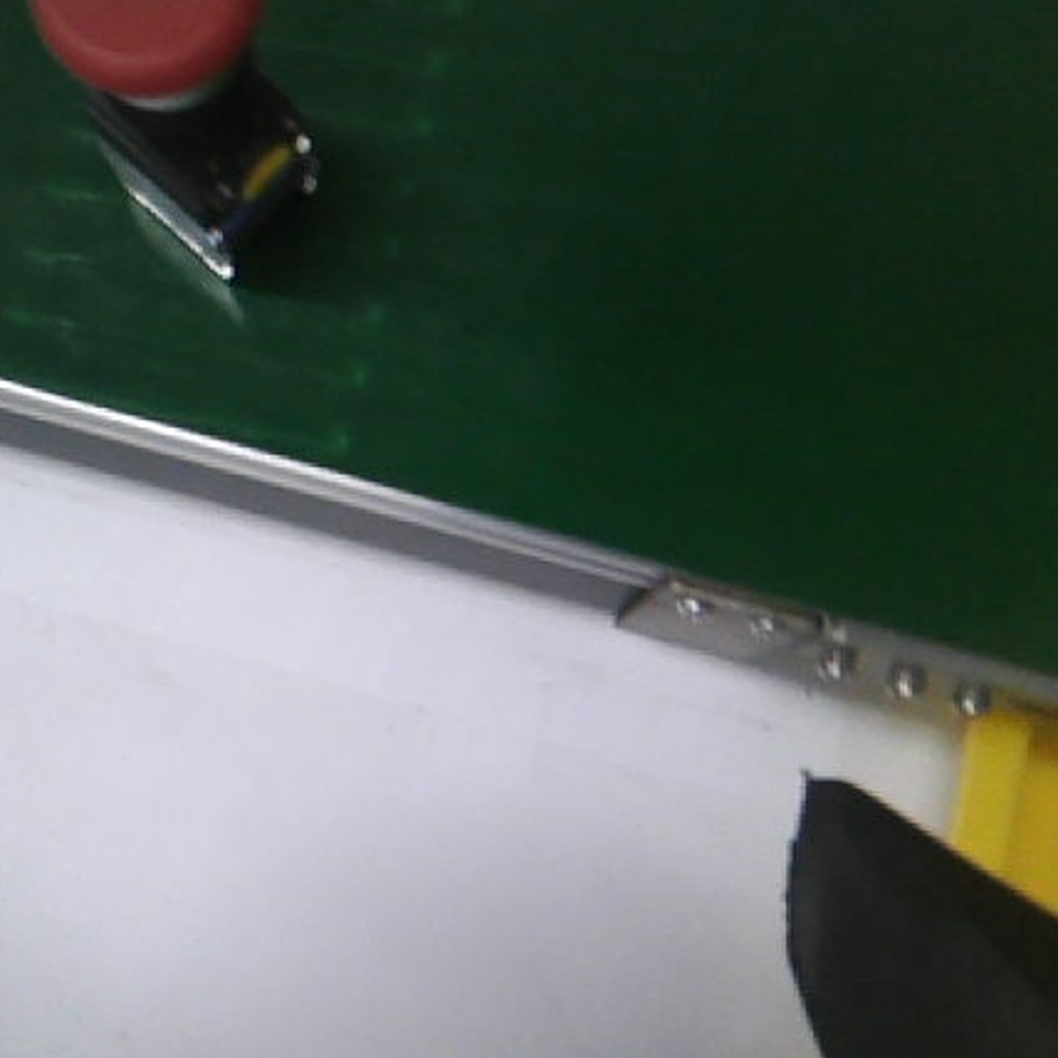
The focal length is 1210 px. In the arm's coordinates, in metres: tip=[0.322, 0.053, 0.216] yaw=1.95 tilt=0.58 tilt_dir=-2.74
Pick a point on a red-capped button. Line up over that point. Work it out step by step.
Red-capped button: at (134, 43)
Spot straight below the gripper: (414, 849)
Offset right in the picture ≈ -0.040 m
Offset up in the picture ≈ 0.130 m
Picture right, in the arm's axes = (cos(yaw), sin(yaw)) = (cos(1.95), sin(1.95)) = (-0.370, 0.929)
Picture up, in the arm's axes = (-sin(yaw), cos(yaw)) = (-0.929, -0.370)
Move = offset right · picture right + offset up · picture up = -0.040 · (-0.370, 0.929) + 0.130 · (-0.929, -0.370) = (-0.106, -0.085) m
Target = tip + move = (0.322, 0.053) + (-0.106, -0.085) = (0.216, -0.032) m
Length of the move = √((-0.106)² + (-0.085)²) = 0.136 m
Already lined up (within 0.02 m)? 0.136 ≥ 0.02, so no
